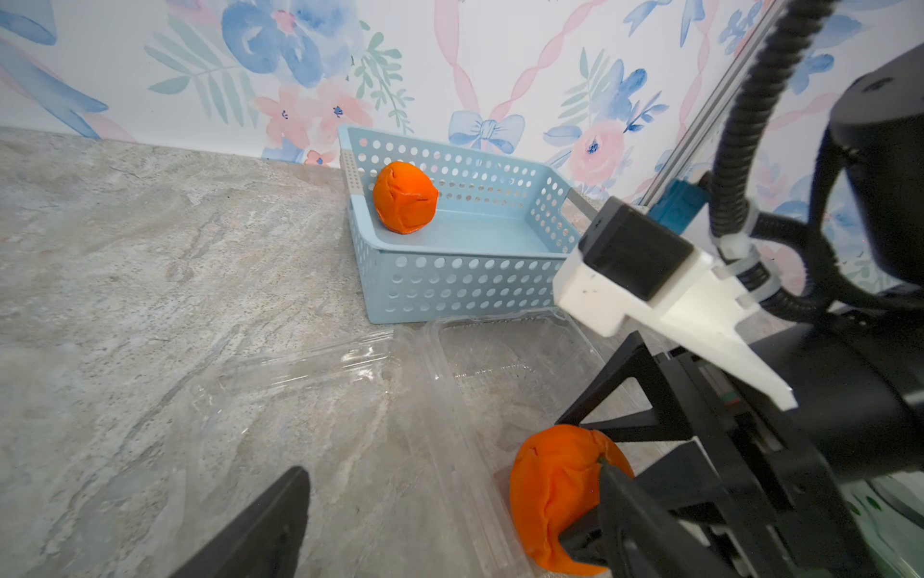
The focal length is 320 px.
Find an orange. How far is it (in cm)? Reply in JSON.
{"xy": [405, 191], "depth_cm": 34.7}
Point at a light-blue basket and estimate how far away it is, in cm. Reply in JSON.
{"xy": [479, 263], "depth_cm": 26.2}
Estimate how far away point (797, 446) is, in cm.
10.9
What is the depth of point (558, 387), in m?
0.292
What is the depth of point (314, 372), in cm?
23.4
